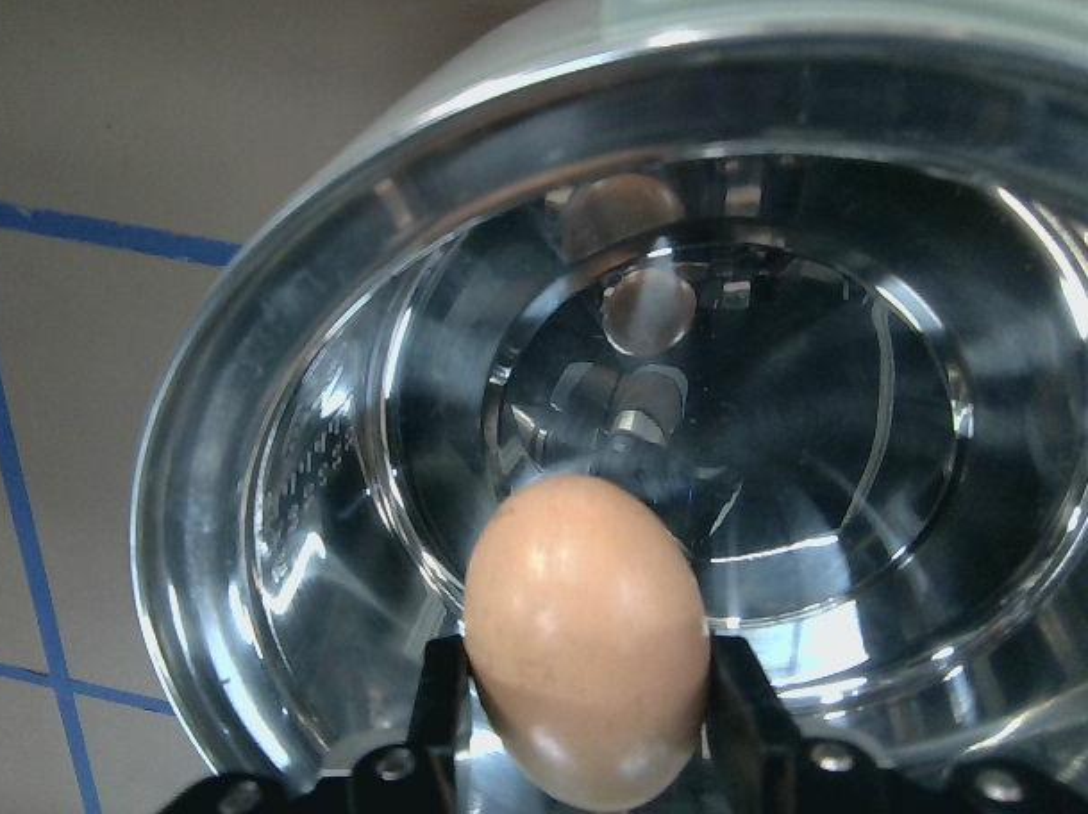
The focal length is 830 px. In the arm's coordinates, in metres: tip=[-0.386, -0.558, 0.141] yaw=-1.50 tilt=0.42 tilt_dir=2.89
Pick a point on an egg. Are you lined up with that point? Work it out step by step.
Egg: at (585, 618)
Going straight down, the gripper lands at: (584, 684)
Error right in the image ≈ 0.000 m
Error up in the image ≈ 0.027 m
Image right, in the arm's axes = (cos(yaw), sin(yaw)) = (cos(-1.50), sin(-1.50)) = (0.071, -0.997)
Image up, in the arm's axes = (-sin(yaw), cos(yaw)) = (0.997, 0.071)
Move = error right * image right + error up * image up = 0.000 * (0.071, -0.997) + 0.027 * (0.997, 0.071) = (0.027, 0.002) m
Goal = tip + move = (-0.386, -0.558) + (0.027, 0.002) = (-0.359, -0.556) m
Distance to move = sqrt(0.027^2 + 0.002^2) = 0.027 m
Lined up (within 0.02 m)? 0.027 >= 0.02, so no
